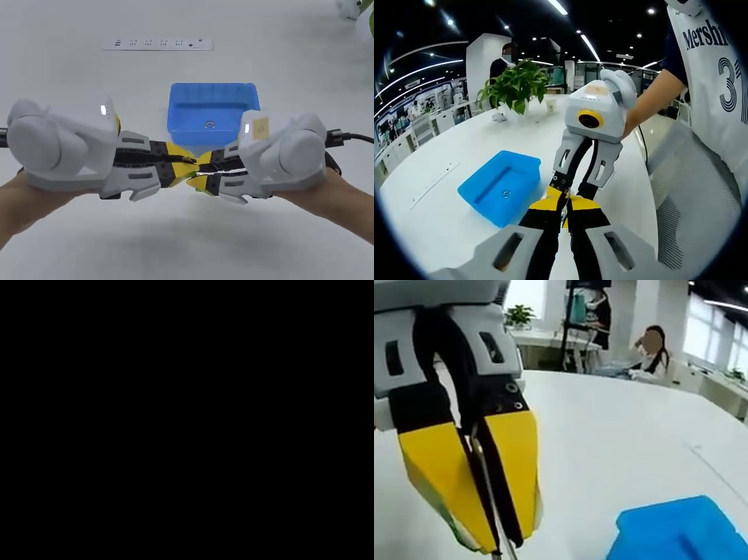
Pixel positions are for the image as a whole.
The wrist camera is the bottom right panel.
Need depth of pixel x=720, y=422 from the camera. (Unit: cm)
70.2
Given 300 cm, is pixel x=587, y=296 nearer the camera than that? Write 1 for yes and 0 for no.
1
Range to pixel x=686, y=310 (cm)?
379.6
